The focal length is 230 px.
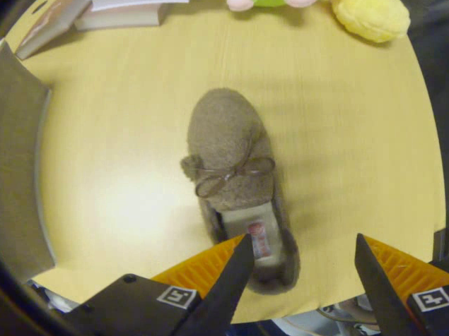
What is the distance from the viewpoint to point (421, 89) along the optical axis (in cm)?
32.7

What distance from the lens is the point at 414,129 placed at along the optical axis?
31.2 cm

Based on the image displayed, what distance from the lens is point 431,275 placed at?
0.064 m

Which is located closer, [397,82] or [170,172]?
[170,172]

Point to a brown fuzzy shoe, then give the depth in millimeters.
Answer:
[237,172], 196 millimeters

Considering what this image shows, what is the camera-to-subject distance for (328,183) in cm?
28.4

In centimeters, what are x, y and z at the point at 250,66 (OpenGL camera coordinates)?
(2.7, 16.1, -29.7)

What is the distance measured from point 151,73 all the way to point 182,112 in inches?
3.25

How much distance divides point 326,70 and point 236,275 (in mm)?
346

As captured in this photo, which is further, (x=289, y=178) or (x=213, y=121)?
(x=289, y=178)

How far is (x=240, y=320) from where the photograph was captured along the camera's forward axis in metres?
0.249

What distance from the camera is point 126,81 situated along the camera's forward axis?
0.275m

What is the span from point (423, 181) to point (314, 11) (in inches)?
17.13

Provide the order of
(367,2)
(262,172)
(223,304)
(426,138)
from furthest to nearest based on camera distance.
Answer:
(426,138)
(367,2)
(262,172)
(223,304)

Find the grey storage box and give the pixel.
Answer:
[9,164]

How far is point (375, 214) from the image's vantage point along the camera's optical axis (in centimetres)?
28.5

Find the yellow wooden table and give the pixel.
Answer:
(345, 122)

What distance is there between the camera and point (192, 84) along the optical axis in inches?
11.20

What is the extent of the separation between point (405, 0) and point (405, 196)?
2.424 feet

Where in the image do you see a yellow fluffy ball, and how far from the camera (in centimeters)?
(371, 9), 24.4 centimeters

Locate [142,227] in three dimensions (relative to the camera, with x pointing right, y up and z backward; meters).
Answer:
(-0.104, -0.078, -0.255)
